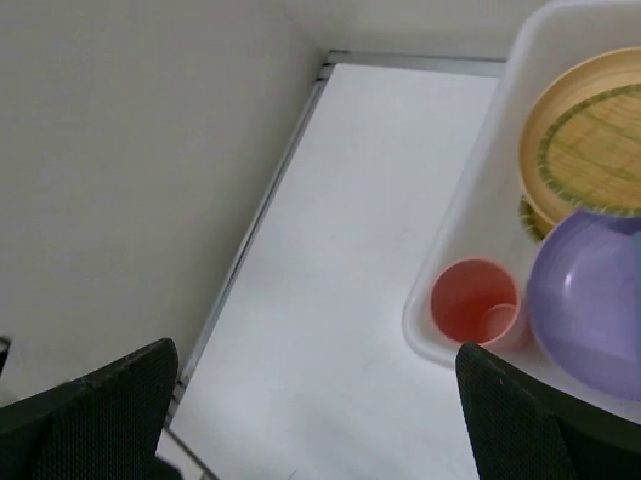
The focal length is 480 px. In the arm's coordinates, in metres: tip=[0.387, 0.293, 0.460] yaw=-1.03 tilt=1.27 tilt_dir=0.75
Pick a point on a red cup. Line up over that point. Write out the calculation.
Red cup: pixel (477, 306)
Spot straight below the gripper: (563, 420)
Offset right in the image ≈ -0.055 m
Offset up in the image ≈ 0.115 m
Image right, in the arm's axes = (cos(yaw), sin(yaw)) = (cos(-1.03), sin(-1.03)) = (0.515, -0.857)
Image up, in the arm's axes = (-sin(yaw), cos(yaw)) = (0.857, 0.515)
Move = offset right * image right + offset up * image up = -0.055 * (0.515, -0.857) + 0.115 * (0.857, 0.515) = (0.070, 0.106) m
New position = tip + move = (0.387, 0.293) + (0.070, 0.106) = (0.457, 0.399) m
Length of the move = sqrt(0.070^2 + 0.106^2) = 0.127 m
Already lined up (within 0.02 m)? 0.127 >= 0.02, so no
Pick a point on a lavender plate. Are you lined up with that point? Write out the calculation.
Lavender plate: pixel (583, 275)
Spot straight below the gripper: (563, 420)
Offset right in the image ≈ 0.047 m
Offset up in the image ≈ 0.135 m
Image right, in the arm's axes = (cos(yaw), sin(yaw)) = (cos(-1.03), sin(-1.03)) = (0.515, -0.857)
Image up, in the arm's axes = (-sin(yaw), cos(yaw)) = (0.857, 0.515)
Move = offset right * image right + offset up * image up = 0.047 * (0.515, -0.857) + 0.135 * (0.857, 0.515) = (0.140, 0.029) m
New position = tip + move = (0.387, 0.293) + (0.140, 0.029) = (0.527, 0.322) m
Length of the move = sqrt(0.140^2 + 0.029^2) = 0.143 m
Lined up (within 0.02 m)? 0.143 >= 0.02, so no
